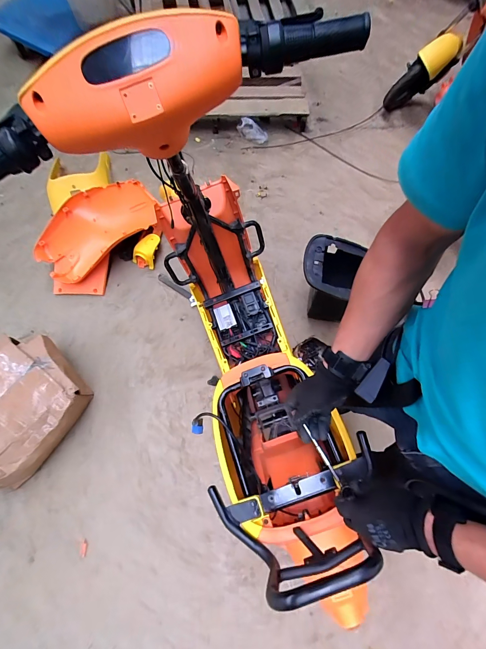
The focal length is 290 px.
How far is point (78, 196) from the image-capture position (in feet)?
4.474

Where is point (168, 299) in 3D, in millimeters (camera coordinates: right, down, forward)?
(-359, -119, 1408)

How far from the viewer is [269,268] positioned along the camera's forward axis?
145.1 cm

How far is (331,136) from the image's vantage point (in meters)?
1.812

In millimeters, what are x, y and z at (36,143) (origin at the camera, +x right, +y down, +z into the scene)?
(-292, -255, 409)

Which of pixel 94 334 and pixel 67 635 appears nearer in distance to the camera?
pixel 67 635

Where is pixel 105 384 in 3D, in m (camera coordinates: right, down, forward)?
(-0.581, 0.253, 1.228)

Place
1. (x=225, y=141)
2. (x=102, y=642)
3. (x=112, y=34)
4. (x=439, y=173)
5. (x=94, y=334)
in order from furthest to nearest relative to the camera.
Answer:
1. (x=225, y=141)
2. (x=94, y=334)
3. (x=102, y=642)
4. (x=112, y=34)
5. (x=439, y=173)

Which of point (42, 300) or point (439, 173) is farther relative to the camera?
point (42, 300)

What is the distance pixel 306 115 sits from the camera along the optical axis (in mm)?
1790

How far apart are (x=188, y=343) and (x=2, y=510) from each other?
897mm

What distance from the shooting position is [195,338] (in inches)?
52.53

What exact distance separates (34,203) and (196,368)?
1.336 m

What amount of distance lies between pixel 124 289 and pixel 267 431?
946 millimetres

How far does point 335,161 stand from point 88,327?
1.684m

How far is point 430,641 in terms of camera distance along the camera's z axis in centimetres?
95.9

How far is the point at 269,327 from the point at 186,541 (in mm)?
797

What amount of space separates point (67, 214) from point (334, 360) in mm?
1432

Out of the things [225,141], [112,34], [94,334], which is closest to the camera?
[112,34]

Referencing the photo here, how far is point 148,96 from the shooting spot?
392mm

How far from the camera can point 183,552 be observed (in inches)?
39.23

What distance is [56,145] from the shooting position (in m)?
0.415

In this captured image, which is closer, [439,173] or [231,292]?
[439,173]
